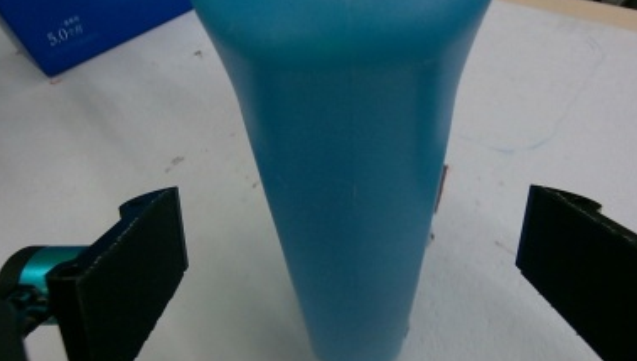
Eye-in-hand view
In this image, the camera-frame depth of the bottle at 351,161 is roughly 2.5 in.
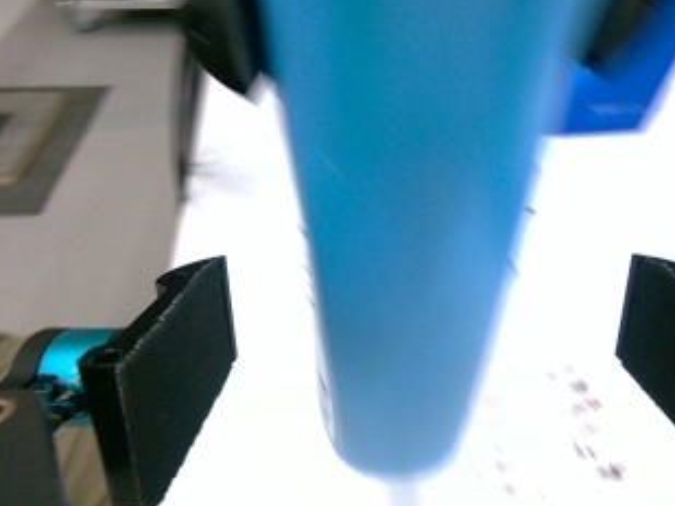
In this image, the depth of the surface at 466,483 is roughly 9.0 in.
